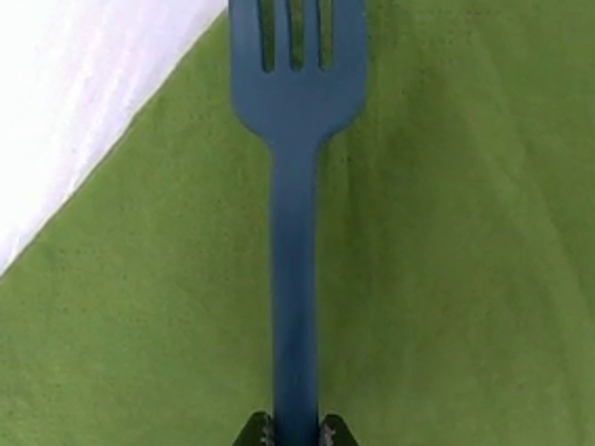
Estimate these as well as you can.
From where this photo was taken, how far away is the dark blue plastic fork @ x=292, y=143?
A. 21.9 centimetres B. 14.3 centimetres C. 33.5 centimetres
B.
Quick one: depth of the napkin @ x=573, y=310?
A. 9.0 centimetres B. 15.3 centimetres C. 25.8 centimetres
B.
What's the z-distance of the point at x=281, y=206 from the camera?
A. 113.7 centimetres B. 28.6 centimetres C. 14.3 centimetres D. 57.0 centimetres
C.
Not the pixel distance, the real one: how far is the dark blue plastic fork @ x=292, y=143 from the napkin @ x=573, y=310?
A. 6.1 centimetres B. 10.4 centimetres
A.
